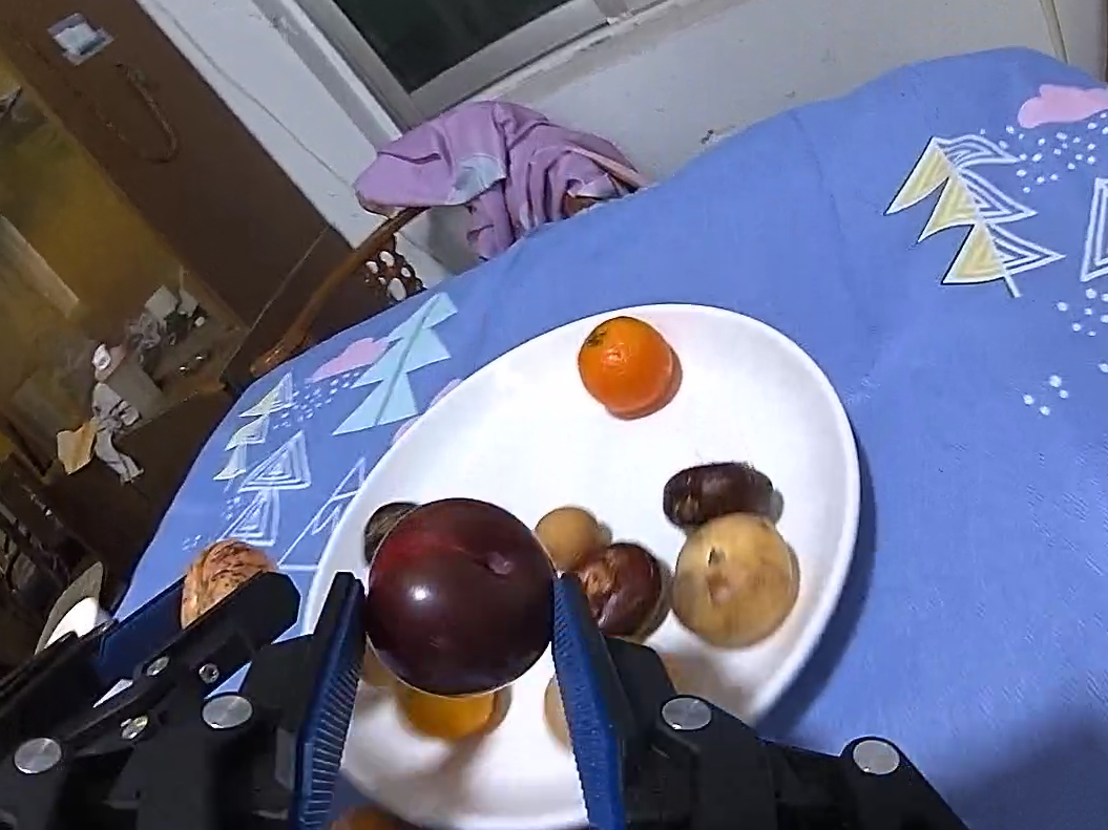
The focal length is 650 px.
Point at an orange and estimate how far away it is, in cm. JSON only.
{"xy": [627, 368], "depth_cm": 29.1}
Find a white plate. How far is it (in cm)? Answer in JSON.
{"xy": [517, 434], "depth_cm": 35.0}
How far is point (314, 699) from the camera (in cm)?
8.3
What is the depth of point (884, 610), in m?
0.18
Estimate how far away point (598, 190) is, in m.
0.76
